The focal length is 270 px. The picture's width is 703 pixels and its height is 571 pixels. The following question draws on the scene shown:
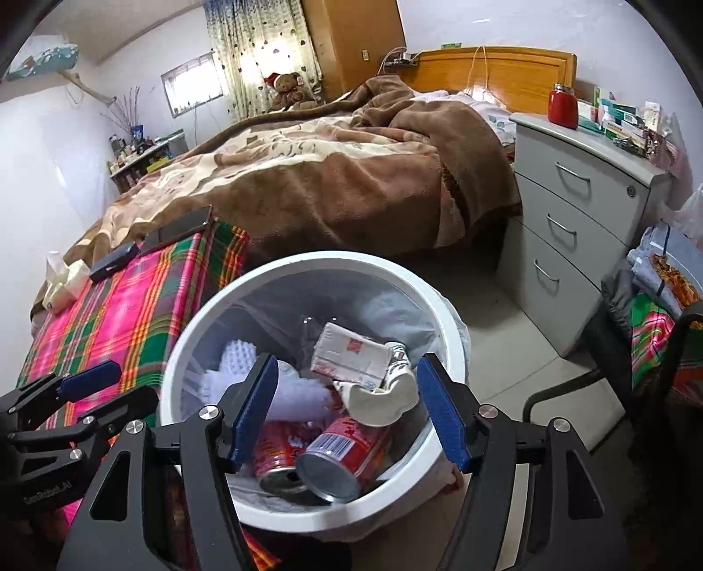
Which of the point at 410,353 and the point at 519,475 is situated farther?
the point at 519,475

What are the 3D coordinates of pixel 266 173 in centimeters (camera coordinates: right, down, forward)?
(-19.2, -29.2, 60.7)

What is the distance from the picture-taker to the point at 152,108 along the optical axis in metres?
1.683

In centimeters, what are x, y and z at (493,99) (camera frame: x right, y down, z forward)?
(63.7, -82.1, 81.4)

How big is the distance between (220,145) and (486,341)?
1623 mm

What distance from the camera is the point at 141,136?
5.865 ft

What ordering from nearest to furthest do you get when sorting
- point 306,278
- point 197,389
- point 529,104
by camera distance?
point 197,389
point 306,278
point 529,104

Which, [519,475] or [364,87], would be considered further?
[364,87]

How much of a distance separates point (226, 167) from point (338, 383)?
40.60 inches

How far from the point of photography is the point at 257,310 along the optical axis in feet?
0.901

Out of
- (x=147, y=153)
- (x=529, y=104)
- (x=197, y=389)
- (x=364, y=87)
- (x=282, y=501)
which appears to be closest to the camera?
(x=282, y=501)

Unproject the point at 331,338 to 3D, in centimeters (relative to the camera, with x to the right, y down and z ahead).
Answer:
(-0.9, 3.2, 18.3)

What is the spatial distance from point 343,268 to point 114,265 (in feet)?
1.480

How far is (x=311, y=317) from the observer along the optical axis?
269 mm

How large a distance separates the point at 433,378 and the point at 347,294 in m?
0.180

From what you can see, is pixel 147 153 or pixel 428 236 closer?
pixel 428 236

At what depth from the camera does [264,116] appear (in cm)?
126.7

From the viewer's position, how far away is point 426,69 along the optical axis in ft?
3.791

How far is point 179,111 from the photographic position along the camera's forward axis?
1835 mm

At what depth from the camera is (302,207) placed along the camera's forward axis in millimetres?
585

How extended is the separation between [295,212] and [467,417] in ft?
1.893

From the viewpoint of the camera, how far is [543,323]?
0.644 metres

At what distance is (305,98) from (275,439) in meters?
2.580
